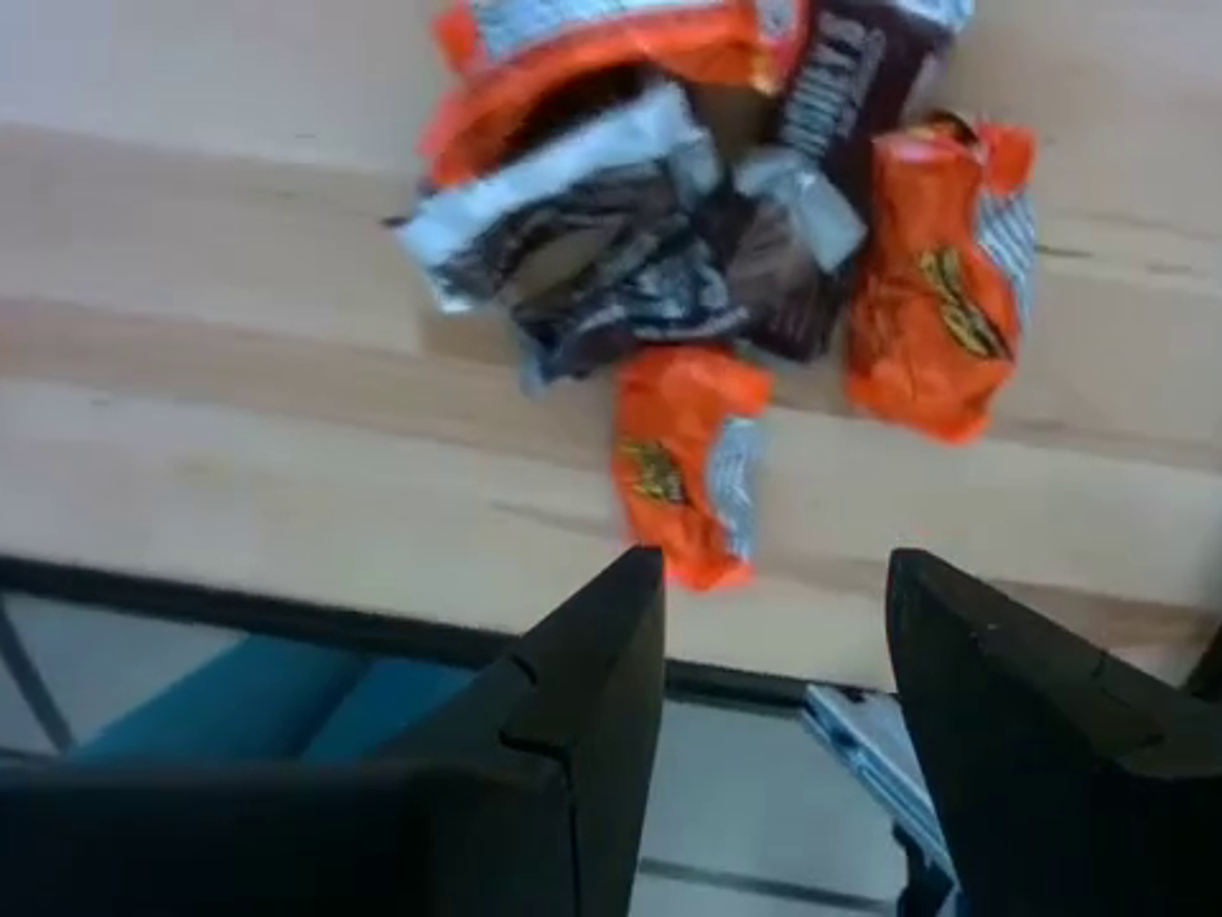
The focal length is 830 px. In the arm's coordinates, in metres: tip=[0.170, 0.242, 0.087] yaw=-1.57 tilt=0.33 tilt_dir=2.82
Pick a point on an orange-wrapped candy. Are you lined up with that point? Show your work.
Orange-wrapped candy: pixel (691, 398)
Where the gripper would land: (815, 306)
Error right in the picture ≈ -0.026 m
Error up in the picture ≈ -0.022 m
Picture right, in the arm's axes = (cos(yaw), sin(yaw)) = (cos(-1.57), sin(-1.57)) = (0.001, -1.000)
Picture up, in the arm's axes = (-sin(yaw), cos(yaw)) = (1.000, 0.001)
Move = error right × picture right + error up × picture up = -0.026 × (0.001, -1.000) + (-0.022) × (1.000, 0.001) = (-0.022, 0.026) m
Goal = tip + move = (0.170, 0.242) + (-0.022, 0.026) = (0.148, 0.268) m
Length of the move = √((-0.022)² + 0.026²) = 0.034 m
Lined up (within 0.02 m)? 0.034 ≥ 0.02, so no
